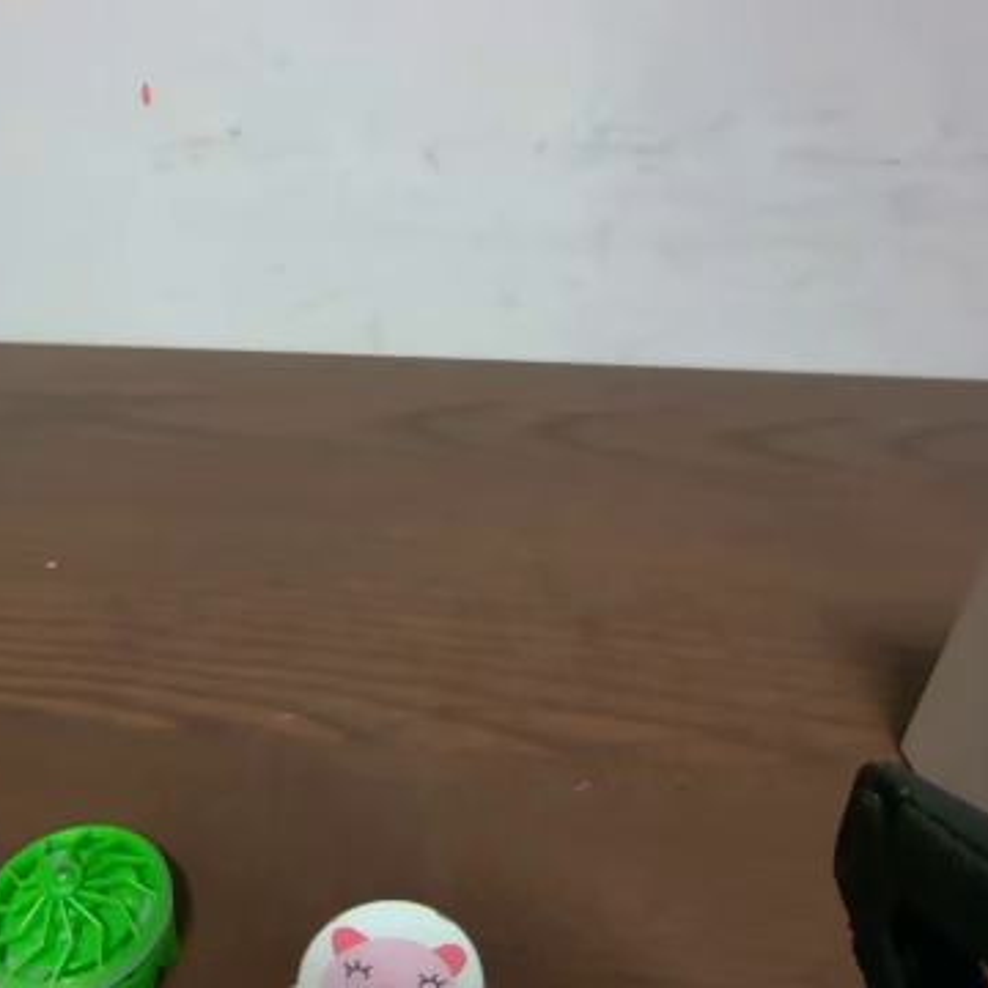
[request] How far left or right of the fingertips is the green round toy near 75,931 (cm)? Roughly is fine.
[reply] For the green round toy near 75,931: 8 centimetres left.
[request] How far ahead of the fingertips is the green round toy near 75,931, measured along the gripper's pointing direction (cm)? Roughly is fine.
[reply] Roughly 9 centimetres.
